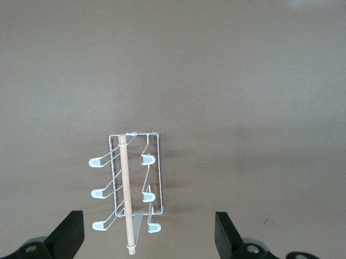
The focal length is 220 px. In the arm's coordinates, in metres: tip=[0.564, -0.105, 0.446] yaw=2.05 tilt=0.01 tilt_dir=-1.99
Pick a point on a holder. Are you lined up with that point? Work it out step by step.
Holder: at (128, 190)
Going straight down, the gripper lands at: (160, 149)
Gap right in the picture ≈ -0.062 m
Gap up in the picture ≈ -0.059 m
Picture right, in the arm's axes = (cos(yaw), sin(yaw)) = (cos(2.05), sin(2.05)) = (-0.461, 0.887)
Picture up, in the arm's axes = (-sin(yaw), cos(yaw)) = (-0.887, -0.461)
Move = gap right * picture right + gap up * picture up = -0.062 * (-0.461, 0.887) + (-0.059) * (-0.887, -0.461) = (0.081, -0.028) m
Target = tip + move = (0.564, -0.105) + (0.081, -0.028) = (0.645, -0.133) m
Length of the move = sqrt(0.081^2 + (-0.028)^2) = 0.086 m
Lined up (within 0.02 m)? 0.086 >= 0.02, so no
